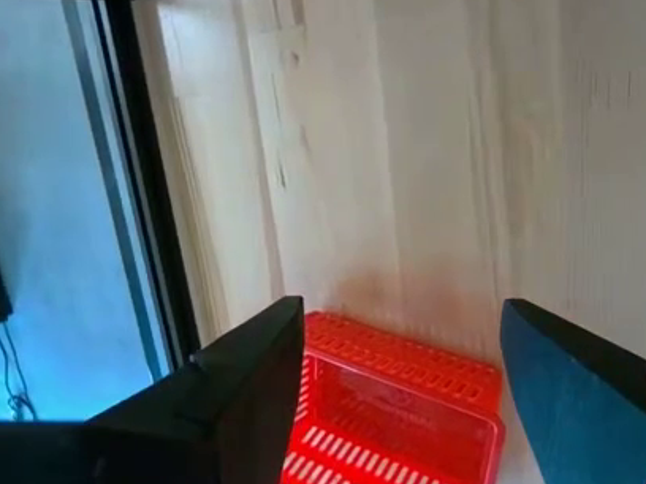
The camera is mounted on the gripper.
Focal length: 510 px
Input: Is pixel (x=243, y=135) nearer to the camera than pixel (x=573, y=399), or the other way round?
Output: Pixel (x=573, y=399).
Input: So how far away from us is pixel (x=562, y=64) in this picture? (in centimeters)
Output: 22.0 centimeters.
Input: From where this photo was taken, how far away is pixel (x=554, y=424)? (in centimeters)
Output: 8.1 centimeters.
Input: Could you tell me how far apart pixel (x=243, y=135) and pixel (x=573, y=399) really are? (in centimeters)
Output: 28.9 centimeters.
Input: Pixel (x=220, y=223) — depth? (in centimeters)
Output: 36.9 centimeters.
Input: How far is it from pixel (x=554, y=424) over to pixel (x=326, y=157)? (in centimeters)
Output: 24.0 centimeters.
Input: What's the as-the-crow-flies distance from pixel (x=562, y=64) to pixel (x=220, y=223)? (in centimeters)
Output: 24.2 centimeters.
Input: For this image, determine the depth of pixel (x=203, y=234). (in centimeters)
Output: 38.2 centimeters.
